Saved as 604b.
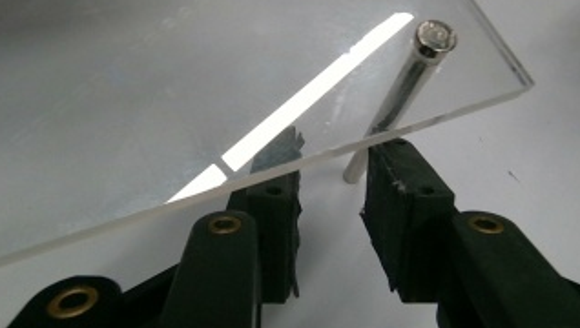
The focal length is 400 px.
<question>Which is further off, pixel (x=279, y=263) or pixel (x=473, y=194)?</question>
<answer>pixel (x=473, y=194)</answer>
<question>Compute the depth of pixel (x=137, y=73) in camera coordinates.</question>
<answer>around 13.6 centimeters</answer>
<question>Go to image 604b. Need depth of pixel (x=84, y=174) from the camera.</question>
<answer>around 11.5 centimeters</answer>
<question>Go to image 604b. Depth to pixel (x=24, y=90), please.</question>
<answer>around 12.4 centimeters</answer>
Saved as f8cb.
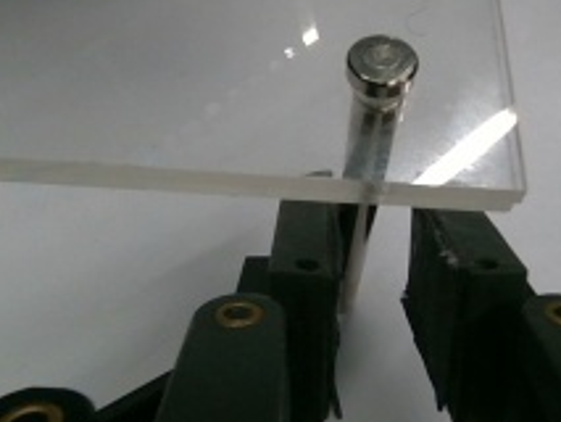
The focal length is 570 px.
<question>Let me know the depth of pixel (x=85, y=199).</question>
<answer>around 12.7 centimeters</answer>
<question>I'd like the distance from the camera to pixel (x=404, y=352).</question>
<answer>around 11.9 centimeters</answer>
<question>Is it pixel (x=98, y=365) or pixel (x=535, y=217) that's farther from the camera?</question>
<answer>pixel (x=535, y=217)</answer>
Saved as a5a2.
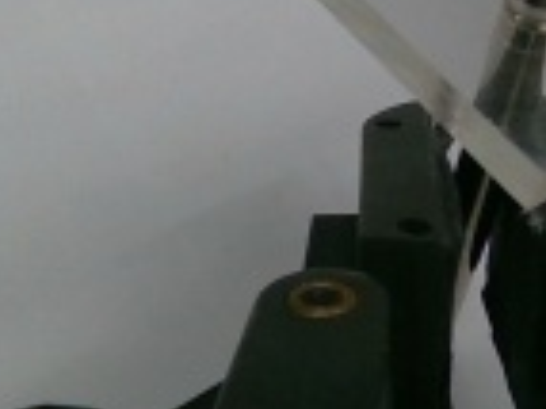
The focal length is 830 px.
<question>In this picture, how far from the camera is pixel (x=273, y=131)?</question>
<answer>around 13.5 centimeters</answer>
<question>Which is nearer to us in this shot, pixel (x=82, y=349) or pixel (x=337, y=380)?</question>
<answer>pixel (x=337, y=380)</answer>
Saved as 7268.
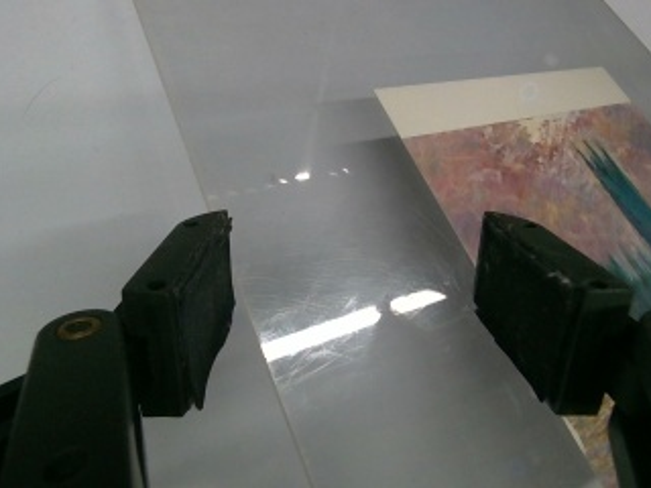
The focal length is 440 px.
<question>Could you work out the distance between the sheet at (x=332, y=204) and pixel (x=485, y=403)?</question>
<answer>around 9.1 centimeters</answer>
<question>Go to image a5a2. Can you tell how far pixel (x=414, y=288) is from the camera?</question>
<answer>around 7.8 centimeters</answer>
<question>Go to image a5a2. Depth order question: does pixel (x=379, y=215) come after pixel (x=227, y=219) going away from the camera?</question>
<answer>no</answer>
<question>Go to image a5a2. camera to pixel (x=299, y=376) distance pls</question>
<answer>around 6.5 centimeters</answer>
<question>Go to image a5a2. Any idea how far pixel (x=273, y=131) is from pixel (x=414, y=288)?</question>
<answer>around 6.2 centimeters</answer>
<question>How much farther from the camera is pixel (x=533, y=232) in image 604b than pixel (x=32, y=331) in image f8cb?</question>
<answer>3.3 centimeters</answer>
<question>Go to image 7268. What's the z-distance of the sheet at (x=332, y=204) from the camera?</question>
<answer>around 16.1 centimeters</answer>
